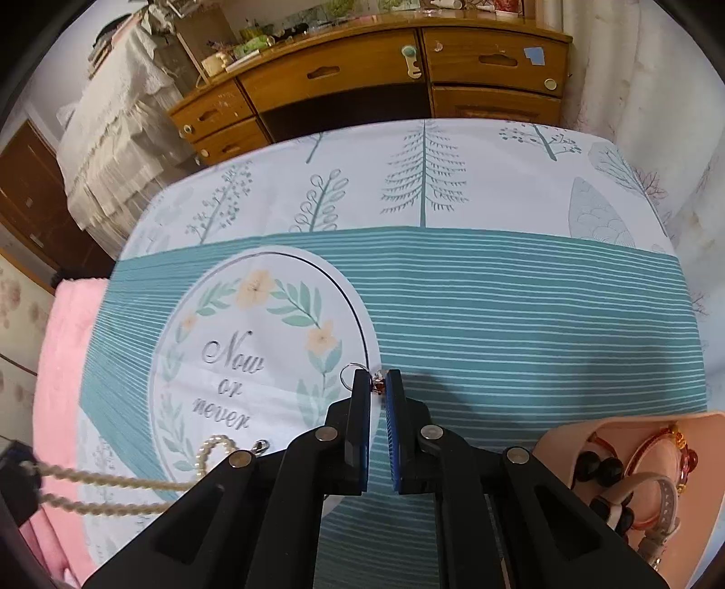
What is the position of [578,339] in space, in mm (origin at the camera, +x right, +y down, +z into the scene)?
(113, 15, 123)

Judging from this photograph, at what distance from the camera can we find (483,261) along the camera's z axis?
155mm

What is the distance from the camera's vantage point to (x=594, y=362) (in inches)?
4.53

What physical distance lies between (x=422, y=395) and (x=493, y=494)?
72 mm

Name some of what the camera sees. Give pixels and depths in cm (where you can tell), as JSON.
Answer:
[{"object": "necklace", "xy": [113, 480]}, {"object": "pink tray", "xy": [562, 435], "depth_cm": 8.8}, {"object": "pink blanket", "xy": [59, 363]}, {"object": "red stone", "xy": [376, 385]}, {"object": "teal striped cloth", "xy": [521, 317], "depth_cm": 13.6}]

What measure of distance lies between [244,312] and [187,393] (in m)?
0.078

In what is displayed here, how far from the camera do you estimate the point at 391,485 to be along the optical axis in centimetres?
11.8

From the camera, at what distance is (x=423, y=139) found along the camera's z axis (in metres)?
0.214

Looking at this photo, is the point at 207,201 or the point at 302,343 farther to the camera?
the point at 207,201

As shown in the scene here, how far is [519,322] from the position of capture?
0.445ft

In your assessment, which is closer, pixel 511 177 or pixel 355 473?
pixel 355 473

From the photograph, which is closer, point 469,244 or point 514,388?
point 514,388

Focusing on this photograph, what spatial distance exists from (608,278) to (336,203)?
0.664ft

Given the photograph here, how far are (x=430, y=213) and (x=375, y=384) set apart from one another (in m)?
0.118

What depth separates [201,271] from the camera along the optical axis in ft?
0.699

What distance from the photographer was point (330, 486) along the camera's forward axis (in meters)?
0.067

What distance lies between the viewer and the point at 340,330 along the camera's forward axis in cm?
15.8

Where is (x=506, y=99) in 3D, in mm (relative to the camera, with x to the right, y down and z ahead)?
(323, -517, 469)
